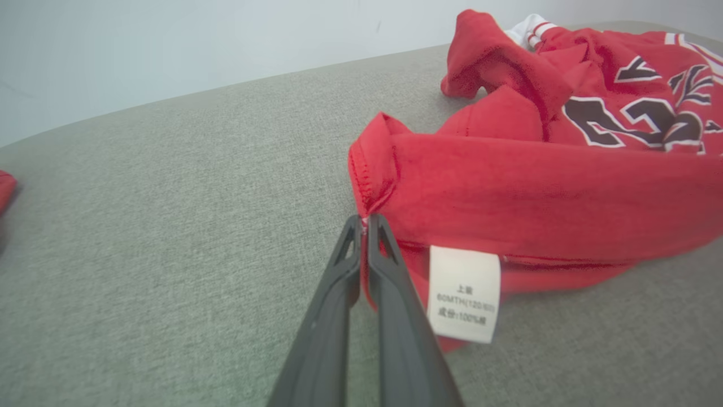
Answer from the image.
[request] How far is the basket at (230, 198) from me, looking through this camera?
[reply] not found
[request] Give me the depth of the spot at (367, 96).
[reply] approx. 24.4 cm
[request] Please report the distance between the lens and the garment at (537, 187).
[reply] approx. 11.6 cm
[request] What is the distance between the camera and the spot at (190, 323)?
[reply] approx. 12.1 cm
